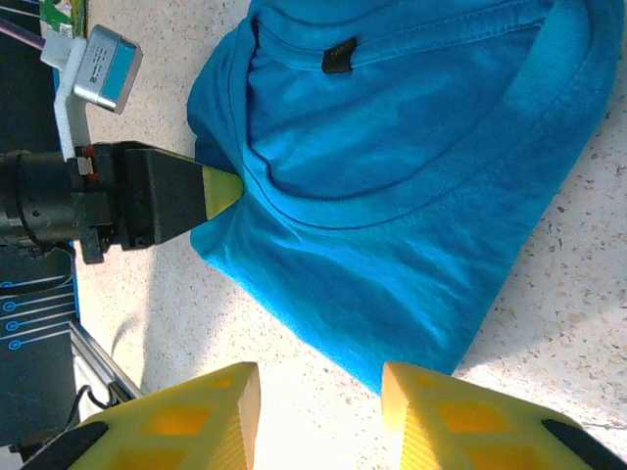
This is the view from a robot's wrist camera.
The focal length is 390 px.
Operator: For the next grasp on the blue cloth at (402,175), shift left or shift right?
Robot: I'd say right.
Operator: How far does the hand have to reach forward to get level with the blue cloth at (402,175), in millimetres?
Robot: Approx. 106 millimetres.
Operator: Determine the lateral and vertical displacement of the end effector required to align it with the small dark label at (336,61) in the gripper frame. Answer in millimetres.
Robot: Move 9 millimetres to the right and 68 millimetres up.
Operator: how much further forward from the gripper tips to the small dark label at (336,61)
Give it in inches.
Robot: Something like 5.5 inches.
